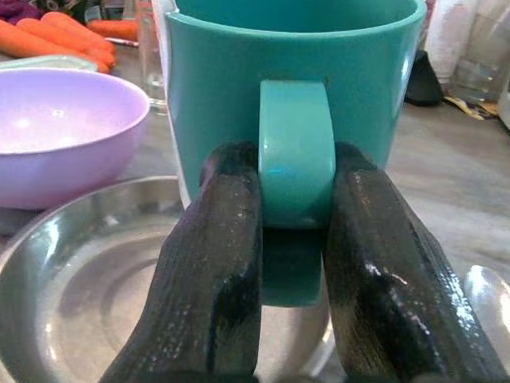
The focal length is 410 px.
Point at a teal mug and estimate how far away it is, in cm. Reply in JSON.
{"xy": [290, 63], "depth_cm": 8.8}
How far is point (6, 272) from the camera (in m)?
0.181
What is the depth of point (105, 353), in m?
0.180
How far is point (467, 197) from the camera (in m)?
0.350
